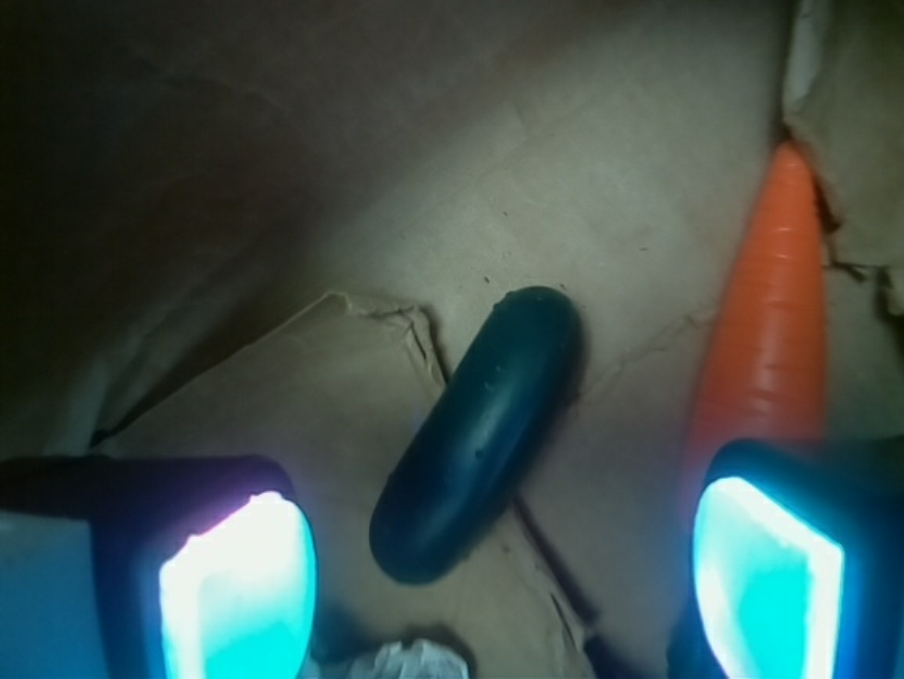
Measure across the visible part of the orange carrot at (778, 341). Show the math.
True size ≈ 2.3 cm
Endpoints: (715, 329), (824, 351)
Size in pixels = √((824 - 715)² + (351 - 329)²) = 111 px
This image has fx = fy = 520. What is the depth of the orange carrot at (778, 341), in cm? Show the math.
Distance from the camera = focal length × true size / size in pixels = 520 × 2.3 / 111 = 10.8 cm
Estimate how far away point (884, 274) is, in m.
0.117
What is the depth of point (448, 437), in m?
0.110
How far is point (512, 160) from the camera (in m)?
0.130
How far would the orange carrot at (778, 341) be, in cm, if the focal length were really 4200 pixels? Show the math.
Distance from the camera = focal length × true size / size in pixels = 4200 × 2.3 / 111 = 87.0 cm
